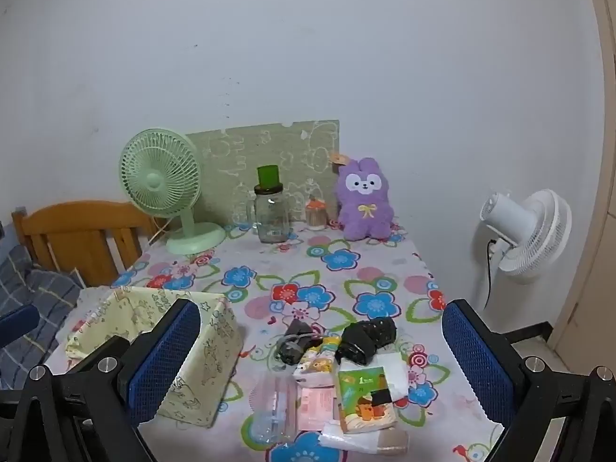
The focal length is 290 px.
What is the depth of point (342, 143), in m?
0.772
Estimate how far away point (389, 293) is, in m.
0.498
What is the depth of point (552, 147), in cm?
75.7
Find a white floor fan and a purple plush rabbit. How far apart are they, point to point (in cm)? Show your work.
White floor fan: pixel (534, 228), depth ≈ 63.5 cm
Purple plush rabbit: pixel (366, 213), depth ≈ 69.0 cm
Difference in the image plane ≈ 47.3 cm
Depth difference = 69.0 - 63.5 = 5.5 cm
Distance = sqrt(difference in the image plane^2 + depth difference^2) = sqrt(47.3^2 + 5.5^2) = 47.6 cm
